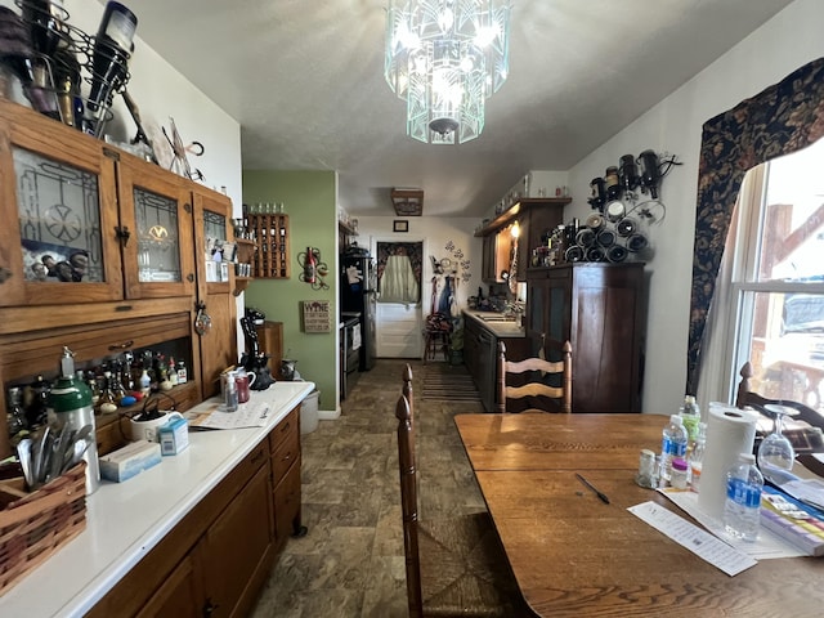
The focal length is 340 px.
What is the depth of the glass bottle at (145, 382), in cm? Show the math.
Endpoints: (144, 368), (145, 395)
Physical size ≈ 10.9 cm
Size in the image = √((145 - 144)² + (395 - 368)²) = 27 px
Depth = focal length × physical size / size in the image = 340 × 10.9 / 27 = 137.3 cm
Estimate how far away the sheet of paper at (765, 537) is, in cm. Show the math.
Endpoints: (657, 489), (787, 558)
Physical size ≈ 36.2 cm
Size in the image = √((787 - 657)² + (558 - 489)²) = 147 px
Depth = focal length × physical size / size in the image = 340 × 36.2 / 147 = 83.7 cm
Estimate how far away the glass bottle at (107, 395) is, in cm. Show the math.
Endpoints: (108, 371), (108, 414)
Physical size ≈ 15.5 cm
Size in the image = 414 - 371 = 43 px
Depth = focal length × physical size / size in the image = 340 × 15.5 / 43 = 122.6 cm
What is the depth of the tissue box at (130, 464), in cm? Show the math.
Endpoints: (100, 475), (160, 446)
Physical size ≈ 20.8 cm
Size in the image = √((160 - 100)² + (475 - 446)²) = 67 px
Depth = focal length × physical size / size in the image = 340 × 20.8 / 67 = 105.6 cm
